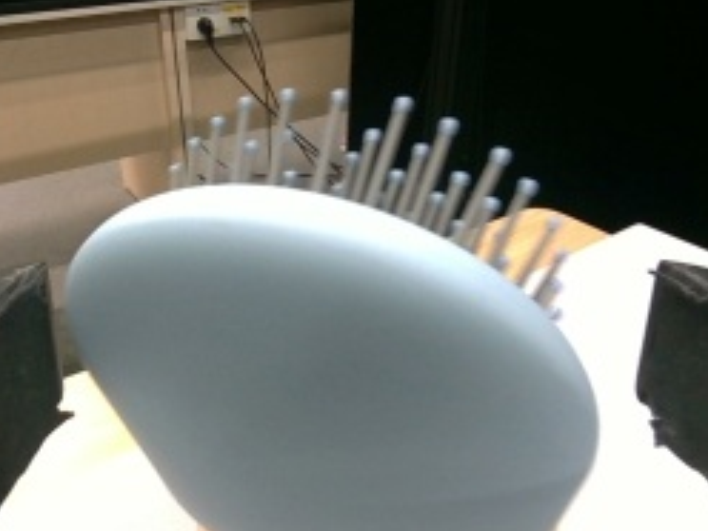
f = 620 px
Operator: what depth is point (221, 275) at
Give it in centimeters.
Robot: 7.2 centimetres, roughly.
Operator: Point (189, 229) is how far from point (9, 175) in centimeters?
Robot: Roughly 158.8 centimetres in a straight line.
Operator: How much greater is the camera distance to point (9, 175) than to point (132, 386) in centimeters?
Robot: About 132.8 centimetres further away.
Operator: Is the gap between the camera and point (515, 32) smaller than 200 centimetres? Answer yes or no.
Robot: Yes.
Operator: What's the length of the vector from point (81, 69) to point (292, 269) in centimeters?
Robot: 156.0 centimetres
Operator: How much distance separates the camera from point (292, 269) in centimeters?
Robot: Roughly 6.9 centimetres.
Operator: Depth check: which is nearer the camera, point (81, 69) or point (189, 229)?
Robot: The nearer one is point (189, 229).
